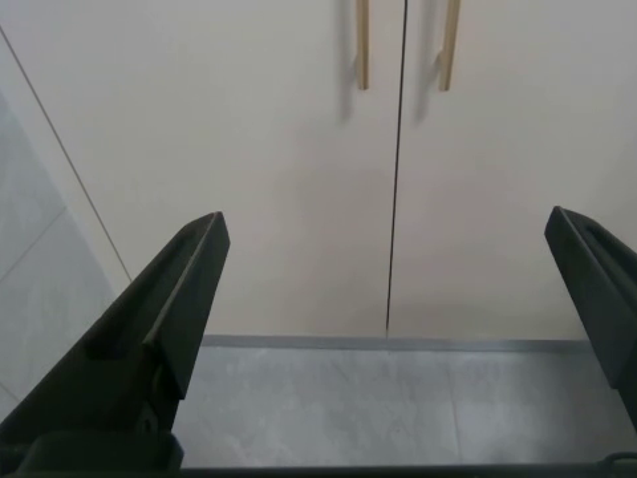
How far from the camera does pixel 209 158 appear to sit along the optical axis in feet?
1.617

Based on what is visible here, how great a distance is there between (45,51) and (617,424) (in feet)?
3.081

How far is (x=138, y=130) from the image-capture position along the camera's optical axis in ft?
1.573

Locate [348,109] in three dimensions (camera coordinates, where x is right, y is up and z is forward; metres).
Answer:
(0.031, 0.131, 0.437)

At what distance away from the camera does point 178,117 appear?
0.463 metres

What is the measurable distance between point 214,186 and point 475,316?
42.2cm

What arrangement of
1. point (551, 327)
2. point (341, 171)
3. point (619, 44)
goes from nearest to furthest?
point (619, 44) < point (341, 171) < point (551, 327)

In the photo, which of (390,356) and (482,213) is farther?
(390,356)

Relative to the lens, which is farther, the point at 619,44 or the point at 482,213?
the point at 482,213

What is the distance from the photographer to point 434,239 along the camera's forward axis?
0.544 meters

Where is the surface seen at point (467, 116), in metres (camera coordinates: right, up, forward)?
(0.152, 0.125, 0.429)

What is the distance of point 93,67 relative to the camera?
17.23 inches

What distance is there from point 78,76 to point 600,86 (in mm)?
509

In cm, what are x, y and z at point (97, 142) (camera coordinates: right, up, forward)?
(-23.9, 10.5, 49.4)

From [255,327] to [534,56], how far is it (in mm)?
531

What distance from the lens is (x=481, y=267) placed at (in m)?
0.572

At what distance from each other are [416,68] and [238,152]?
207 mm

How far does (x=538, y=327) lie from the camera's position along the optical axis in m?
0.654

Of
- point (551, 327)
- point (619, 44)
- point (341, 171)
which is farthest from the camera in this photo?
point (551, 327)

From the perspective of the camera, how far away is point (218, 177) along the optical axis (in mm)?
508

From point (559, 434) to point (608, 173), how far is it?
0.468 metres

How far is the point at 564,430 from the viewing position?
68.7 centimetres

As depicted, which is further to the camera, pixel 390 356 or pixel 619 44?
pixel 390 356
